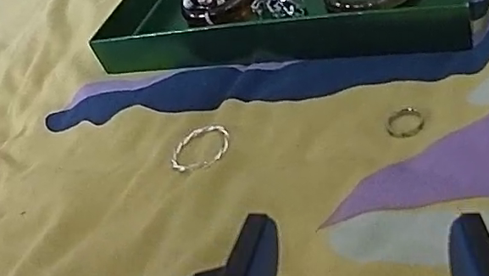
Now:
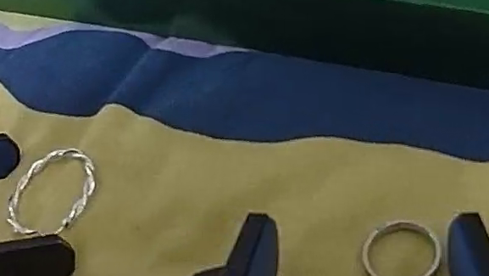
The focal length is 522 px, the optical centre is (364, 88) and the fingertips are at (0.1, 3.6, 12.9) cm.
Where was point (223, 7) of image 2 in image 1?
[287, 36]
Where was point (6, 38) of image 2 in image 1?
[131, 85]
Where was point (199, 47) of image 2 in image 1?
[273, 64]
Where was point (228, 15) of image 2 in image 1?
[286, 43]
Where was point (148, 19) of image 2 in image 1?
[234, 56]
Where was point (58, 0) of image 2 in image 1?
[163, 56]
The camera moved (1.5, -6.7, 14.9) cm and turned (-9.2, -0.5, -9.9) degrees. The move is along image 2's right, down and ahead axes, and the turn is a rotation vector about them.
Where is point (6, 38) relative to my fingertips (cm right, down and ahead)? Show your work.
Same point in image 1: (131, 85)
Lens distortion: too large to triangulate
Depth by eye ≈ 22.0 cm
Right of the camera ≈ -18.3 cm
Down from the camera ≈ -2.5 cm
From the fingertips = (right, down, depth) − fingertips = (-18.3, -2.5, 22.0) − (0.1, 3.6, 12.9) = (-18.4, -6.1, 9.1) cm
Would the fingertips close on that exact spot? no
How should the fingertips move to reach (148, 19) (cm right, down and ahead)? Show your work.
Same point in image 1: (234, 56)
Lens distortion: too large to triangulate
Depth by eye ≈ 20.1 cm
Right of the camera ≈ -8.9 cm
Down from the camera ≈ -2.8 cm
From the fingertips = (right, down, depth) − fingertips = (-8.9, -2.8, 20.1) − (0.1, 3.6, 12.9) = (-9.0, -6.4, 7.2) cm
Would the fingertips close on that exact spot? no
